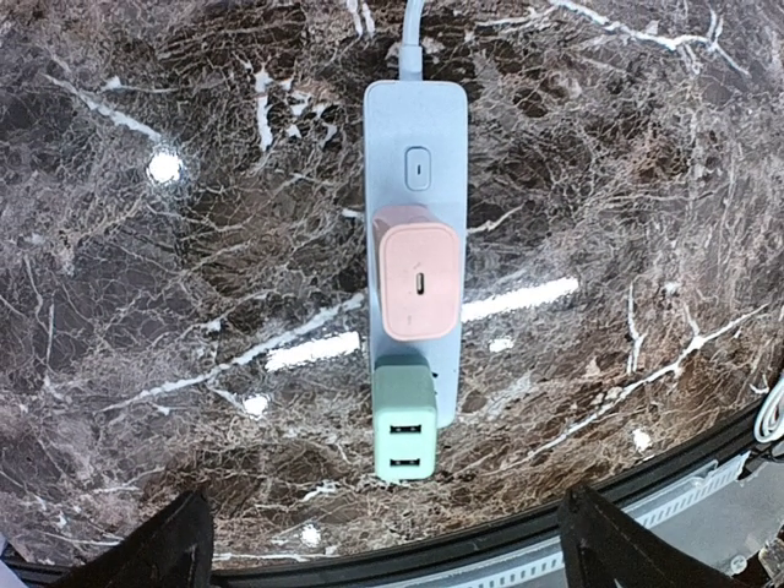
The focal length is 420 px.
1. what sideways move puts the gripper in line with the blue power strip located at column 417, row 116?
Approximately 1 cm to the right.
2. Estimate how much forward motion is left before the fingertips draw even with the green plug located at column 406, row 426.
About 6 cm.
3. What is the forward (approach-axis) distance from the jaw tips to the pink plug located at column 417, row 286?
About 7 cm.
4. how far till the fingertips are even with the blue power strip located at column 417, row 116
Something like 12 cm.
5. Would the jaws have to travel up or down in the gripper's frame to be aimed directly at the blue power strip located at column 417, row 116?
Go up.
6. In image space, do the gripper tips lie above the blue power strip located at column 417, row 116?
No.
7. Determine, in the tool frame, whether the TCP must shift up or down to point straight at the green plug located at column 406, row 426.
Go down.
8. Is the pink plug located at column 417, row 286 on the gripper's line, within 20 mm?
No.
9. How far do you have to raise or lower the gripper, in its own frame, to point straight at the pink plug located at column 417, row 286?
Go 3 cm up.
